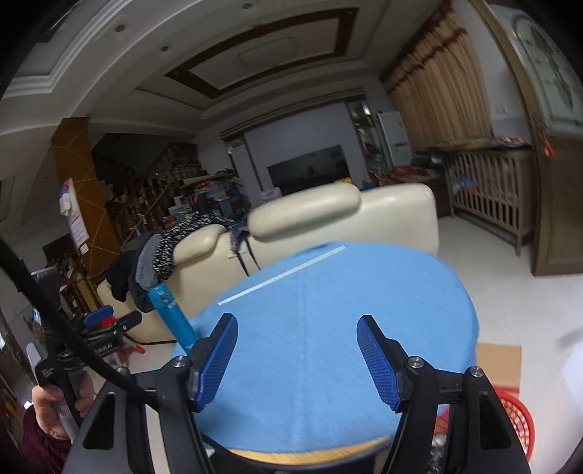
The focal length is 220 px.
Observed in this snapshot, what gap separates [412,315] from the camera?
45.2 centimetres

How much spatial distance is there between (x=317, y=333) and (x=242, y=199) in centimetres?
434.2

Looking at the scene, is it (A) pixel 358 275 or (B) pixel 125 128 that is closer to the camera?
(A) pixel 358 275

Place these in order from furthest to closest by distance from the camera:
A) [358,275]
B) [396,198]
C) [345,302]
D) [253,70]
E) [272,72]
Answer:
1. [272,72]
2. [253,70]
3. [396,198]
4. [358,275]
5. [345,302]

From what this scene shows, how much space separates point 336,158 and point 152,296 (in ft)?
15.561

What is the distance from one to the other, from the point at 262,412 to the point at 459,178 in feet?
8.707

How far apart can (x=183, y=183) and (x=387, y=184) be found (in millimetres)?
3854

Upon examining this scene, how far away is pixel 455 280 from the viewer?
0.488 meters

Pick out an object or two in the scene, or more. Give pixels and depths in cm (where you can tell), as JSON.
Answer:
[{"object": "cardboard box", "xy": [500, 360]}, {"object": "can", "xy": [171, 316], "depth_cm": 51.4}, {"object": "red basket", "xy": [517, 419]}]

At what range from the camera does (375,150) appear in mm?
4366

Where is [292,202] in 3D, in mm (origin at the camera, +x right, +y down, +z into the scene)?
(-9, -243, 978)

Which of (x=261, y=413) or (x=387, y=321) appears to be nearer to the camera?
(x=261, y=413)

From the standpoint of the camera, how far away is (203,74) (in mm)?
2318

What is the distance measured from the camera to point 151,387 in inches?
2.60

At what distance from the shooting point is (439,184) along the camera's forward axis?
2.260 m

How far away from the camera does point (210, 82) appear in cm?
263.3

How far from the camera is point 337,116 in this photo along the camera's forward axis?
13.649 feet

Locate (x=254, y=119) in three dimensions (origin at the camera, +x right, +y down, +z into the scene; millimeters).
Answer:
(-885, -3056, 4228)
